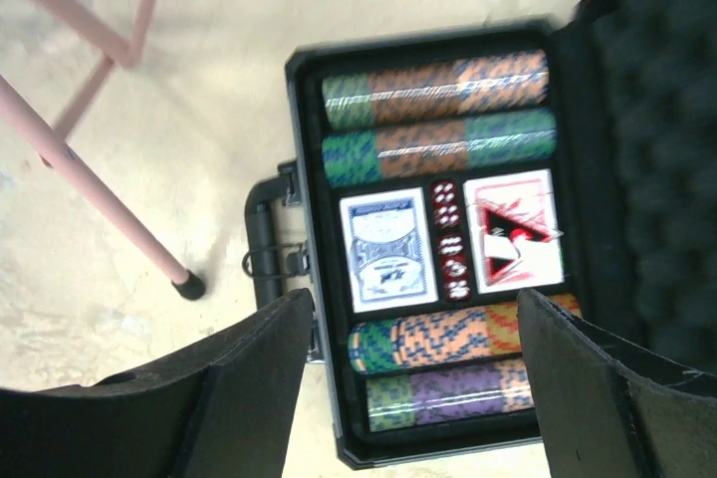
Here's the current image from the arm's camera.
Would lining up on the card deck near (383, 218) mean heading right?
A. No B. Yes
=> A.
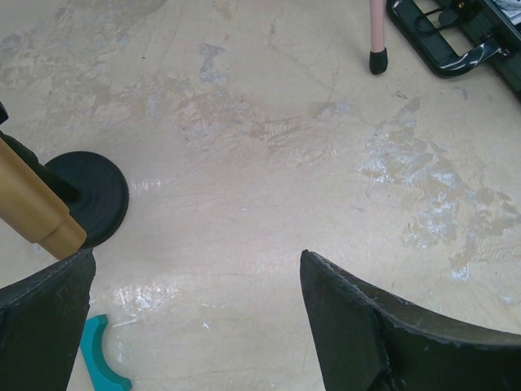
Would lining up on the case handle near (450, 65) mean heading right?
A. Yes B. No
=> A.
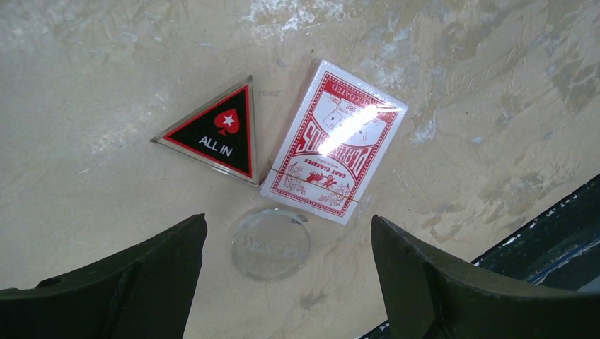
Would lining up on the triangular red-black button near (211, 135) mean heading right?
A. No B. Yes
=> A.
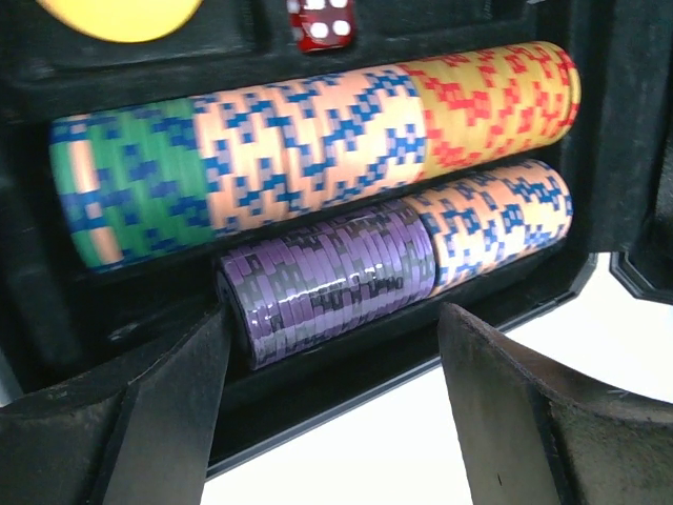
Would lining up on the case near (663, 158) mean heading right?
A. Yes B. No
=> A.
